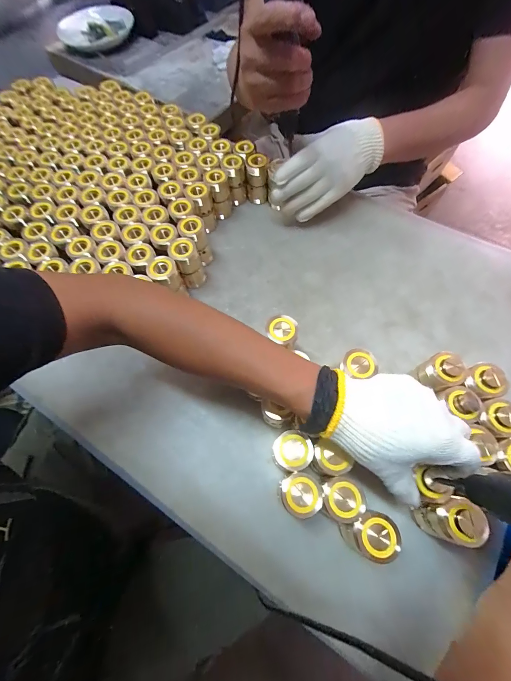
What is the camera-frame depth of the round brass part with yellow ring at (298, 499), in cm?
29.3
